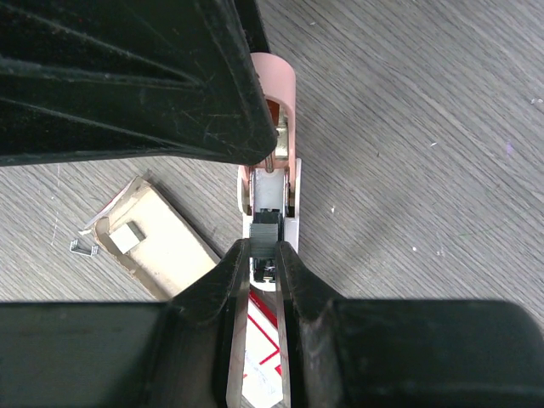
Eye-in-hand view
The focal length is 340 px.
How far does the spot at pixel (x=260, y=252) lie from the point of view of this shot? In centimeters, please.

15

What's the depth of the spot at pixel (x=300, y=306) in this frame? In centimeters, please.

8

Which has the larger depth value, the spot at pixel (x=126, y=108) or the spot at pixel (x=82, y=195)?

spot at pixel (x=82, y=195)

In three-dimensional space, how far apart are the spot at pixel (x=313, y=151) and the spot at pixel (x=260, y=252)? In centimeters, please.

6

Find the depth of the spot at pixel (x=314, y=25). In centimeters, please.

15

